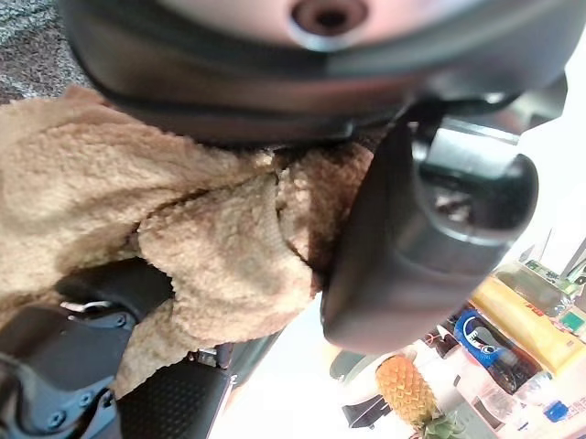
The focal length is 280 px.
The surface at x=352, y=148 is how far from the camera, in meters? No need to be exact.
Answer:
0.08m, roughly.
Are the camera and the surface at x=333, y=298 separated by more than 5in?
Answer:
No.
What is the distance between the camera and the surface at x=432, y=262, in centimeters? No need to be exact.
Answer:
Depth: 5cm.
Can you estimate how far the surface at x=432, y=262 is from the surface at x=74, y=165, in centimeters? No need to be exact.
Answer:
approx 10cm
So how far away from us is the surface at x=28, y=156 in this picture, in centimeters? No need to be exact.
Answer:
About 8cm from the camera.
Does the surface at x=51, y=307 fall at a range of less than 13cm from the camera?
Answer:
Yes.
